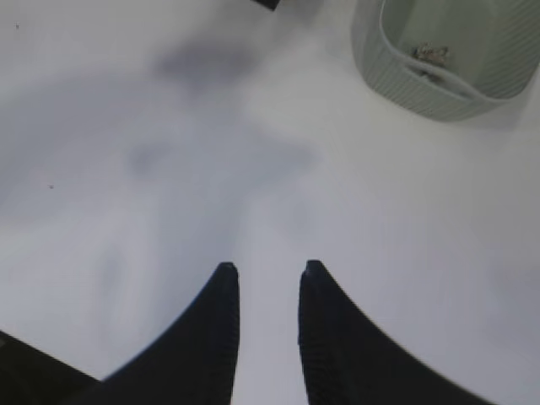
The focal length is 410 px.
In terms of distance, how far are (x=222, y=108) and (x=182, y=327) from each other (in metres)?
0.37

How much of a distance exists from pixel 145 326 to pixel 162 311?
0.064 feet

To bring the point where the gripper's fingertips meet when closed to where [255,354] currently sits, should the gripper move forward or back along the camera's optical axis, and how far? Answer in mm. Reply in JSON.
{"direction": "forward", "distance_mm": 266}

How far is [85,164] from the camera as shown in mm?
408

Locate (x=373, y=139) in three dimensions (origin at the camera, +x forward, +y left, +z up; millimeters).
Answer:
(442, -108, 50)

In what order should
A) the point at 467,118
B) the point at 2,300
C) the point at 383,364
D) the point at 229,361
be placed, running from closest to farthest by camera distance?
the point at 383,364, the point at 229,361, the point at 2,300, the point at 467,118

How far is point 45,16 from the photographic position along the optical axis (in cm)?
43.1

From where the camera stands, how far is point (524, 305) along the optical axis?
1.381 feet

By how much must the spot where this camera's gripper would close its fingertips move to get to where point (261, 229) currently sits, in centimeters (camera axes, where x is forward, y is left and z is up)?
(29.1, 1.0, -1.7)

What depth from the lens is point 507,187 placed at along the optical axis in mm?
446

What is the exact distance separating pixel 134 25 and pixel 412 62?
11.18 inches

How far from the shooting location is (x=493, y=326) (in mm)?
414

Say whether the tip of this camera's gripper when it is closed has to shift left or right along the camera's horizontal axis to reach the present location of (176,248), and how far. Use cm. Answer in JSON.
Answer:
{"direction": "left", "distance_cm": 9.1}

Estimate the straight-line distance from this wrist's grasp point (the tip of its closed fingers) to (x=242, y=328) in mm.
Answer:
292

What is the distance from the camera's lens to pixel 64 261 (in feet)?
1.27

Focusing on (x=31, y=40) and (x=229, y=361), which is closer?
(x=229, y=361)

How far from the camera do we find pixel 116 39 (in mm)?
434

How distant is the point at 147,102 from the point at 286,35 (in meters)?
0.17

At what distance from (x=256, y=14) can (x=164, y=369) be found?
0.44m

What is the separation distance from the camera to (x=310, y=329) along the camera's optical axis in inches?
3.96

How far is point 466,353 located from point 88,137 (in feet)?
1.40

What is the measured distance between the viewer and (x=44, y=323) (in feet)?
1.23

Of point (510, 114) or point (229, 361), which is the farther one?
point (510, 114)

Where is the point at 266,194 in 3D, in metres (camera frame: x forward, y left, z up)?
(0.420, 0.006, -0.008)

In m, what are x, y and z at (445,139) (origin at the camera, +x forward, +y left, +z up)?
(0.450, -0.188, 0.051)

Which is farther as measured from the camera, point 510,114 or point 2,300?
point 510,114

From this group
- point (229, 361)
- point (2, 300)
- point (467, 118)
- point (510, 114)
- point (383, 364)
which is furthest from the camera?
point (510, 114)
